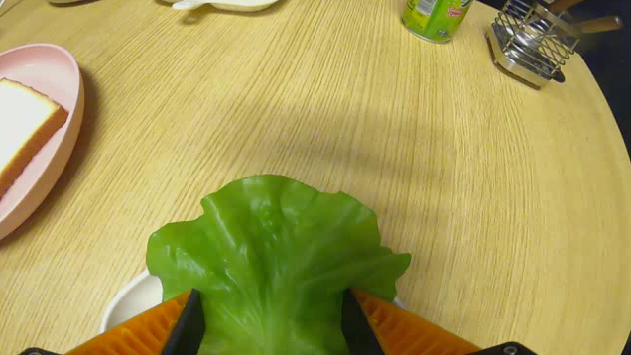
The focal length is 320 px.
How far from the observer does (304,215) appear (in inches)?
5.86

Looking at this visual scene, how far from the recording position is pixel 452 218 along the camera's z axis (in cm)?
20.6

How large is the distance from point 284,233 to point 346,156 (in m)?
0.092

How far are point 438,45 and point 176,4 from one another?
0.877ft

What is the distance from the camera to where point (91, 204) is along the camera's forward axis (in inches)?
6.89

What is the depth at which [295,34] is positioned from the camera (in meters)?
0.273

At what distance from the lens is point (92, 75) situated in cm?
22.6

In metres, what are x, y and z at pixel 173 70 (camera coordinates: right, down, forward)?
(-0.115, -0.101, 0.236)

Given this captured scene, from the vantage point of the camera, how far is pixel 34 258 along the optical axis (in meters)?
0.148

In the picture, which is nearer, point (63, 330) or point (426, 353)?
point (426, 353)

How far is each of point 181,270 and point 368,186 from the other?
12.7cm

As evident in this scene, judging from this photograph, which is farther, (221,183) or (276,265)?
(221,183)

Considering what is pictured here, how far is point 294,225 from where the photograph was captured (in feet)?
0.480

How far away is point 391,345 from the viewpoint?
0.318 feet

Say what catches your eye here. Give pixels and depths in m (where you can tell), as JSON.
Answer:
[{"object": "pink plate", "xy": [64, 122]}, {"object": "green lettuce leaf", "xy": [274, 251], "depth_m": 0.140}, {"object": "white tray", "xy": [127, 304], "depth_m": 0.143}]

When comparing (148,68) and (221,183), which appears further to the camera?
(148,68)

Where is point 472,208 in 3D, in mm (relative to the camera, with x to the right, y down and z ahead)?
(112, 26, 211)

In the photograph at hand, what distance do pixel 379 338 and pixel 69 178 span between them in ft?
0.714
